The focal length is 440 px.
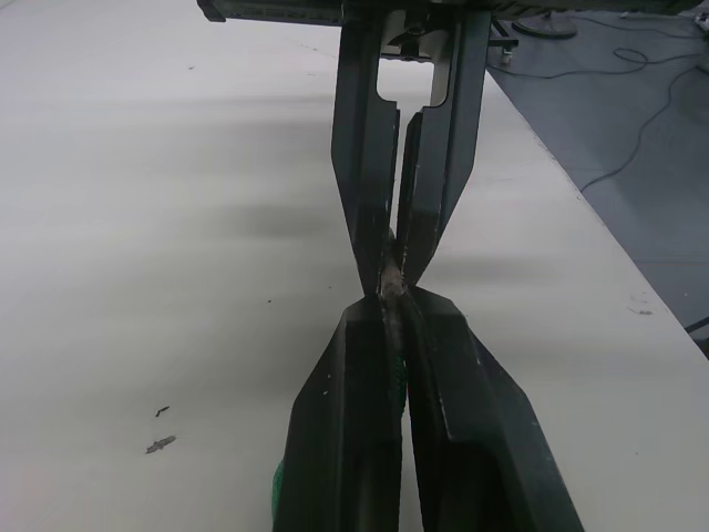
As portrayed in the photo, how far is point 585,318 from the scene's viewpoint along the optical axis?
0.485 ft

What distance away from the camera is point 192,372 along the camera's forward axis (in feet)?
0.431

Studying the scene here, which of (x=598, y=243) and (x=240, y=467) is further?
(x=598, y=243)

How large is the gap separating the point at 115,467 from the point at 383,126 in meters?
0.110

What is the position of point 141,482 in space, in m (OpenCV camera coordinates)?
(-0.054, 0.055, 0.109)

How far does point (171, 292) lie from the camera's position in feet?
0.505

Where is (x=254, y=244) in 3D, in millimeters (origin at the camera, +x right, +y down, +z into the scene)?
(-40, -8, 172)

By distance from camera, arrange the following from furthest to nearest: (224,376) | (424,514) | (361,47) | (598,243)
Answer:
(598,243) > (224,376) > (361,47) > (424,514)

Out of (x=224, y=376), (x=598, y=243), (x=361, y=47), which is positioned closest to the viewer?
(x=361, y=47)

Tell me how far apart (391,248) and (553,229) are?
102mm

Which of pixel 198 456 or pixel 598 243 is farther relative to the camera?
pixel 598 243

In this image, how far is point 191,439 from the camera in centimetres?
11.7

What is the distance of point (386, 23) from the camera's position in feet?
0.349

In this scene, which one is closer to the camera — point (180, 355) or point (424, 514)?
point (424, 514)

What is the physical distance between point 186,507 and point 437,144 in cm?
10.6

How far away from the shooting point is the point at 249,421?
0.121 m

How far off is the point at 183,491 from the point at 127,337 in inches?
2.19

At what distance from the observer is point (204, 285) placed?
0.512ft

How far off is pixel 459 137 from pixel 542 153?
0.138 m

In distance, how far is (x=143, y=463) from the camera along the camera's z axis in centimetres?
11.2

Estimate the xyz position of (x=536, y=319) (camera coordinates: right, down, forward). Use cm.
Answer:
(6.1, 1.9, 14.7)

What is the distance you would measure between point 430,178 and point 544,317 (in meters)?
0.075

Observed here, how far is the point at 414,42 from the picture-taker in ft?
0.394
